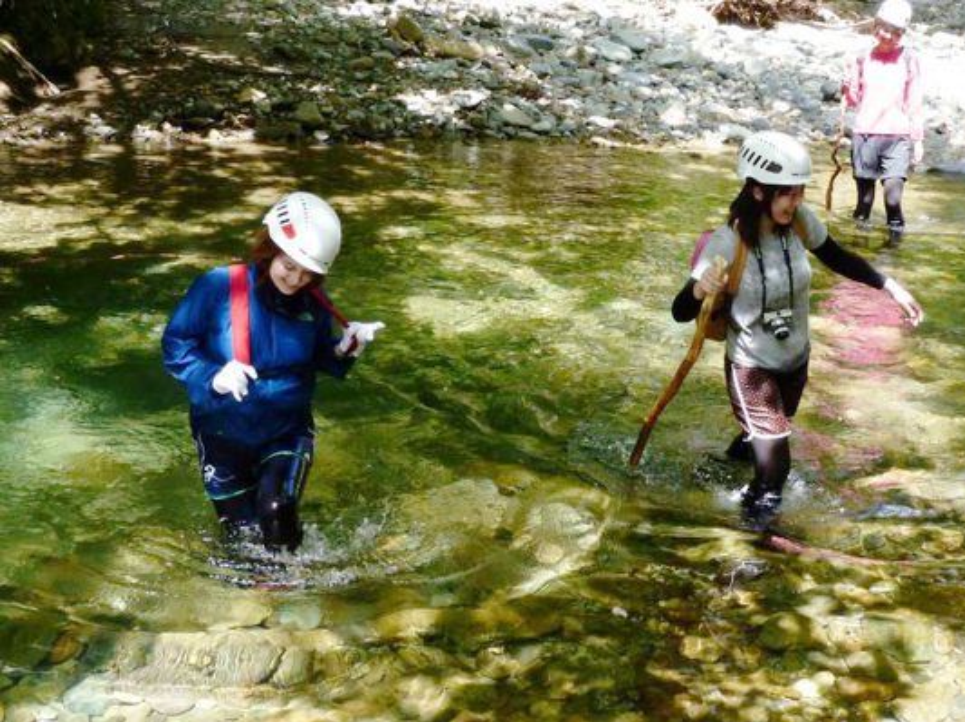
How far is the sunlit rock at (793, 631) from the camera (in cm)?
404.7
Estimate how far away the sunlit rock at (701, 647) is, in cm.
393.6
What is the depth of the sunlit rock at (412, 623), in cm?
411.7
